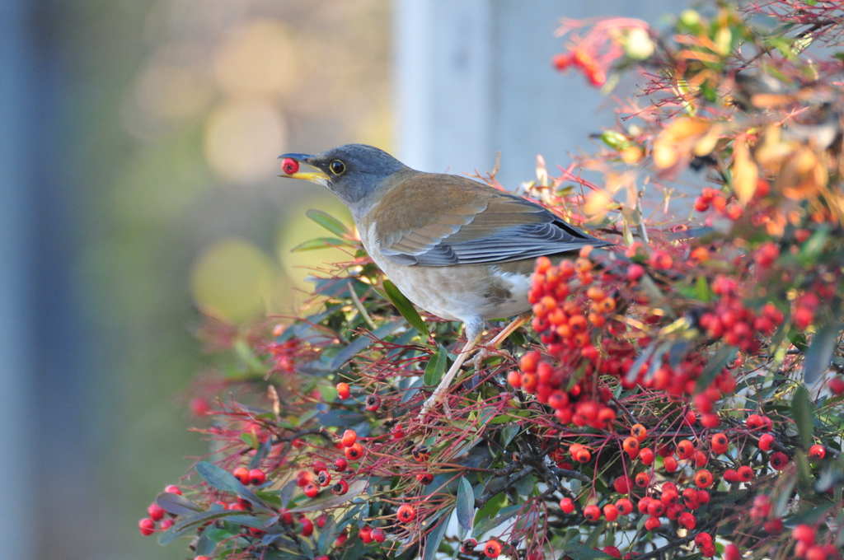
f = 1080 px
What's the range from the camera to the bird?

56.0 cm

